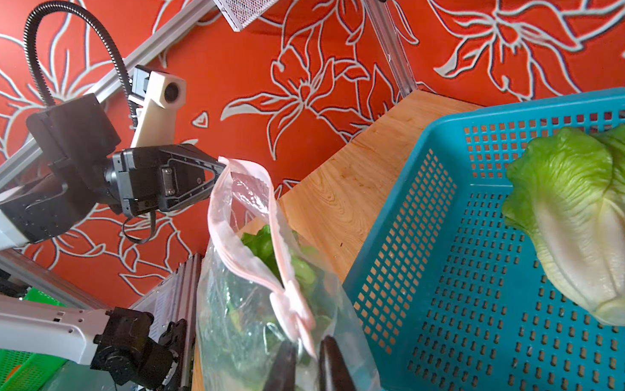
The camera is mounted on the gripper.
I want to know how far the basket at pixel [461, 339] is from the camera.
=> approx. 318 millimeters
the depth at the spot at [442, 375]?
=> approx. 307 millimeters
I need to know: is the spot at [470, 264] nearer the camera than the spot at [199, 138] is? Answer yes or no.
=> yes
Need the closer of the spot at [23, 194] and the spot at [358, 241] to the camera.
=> the spot at [23, 194]
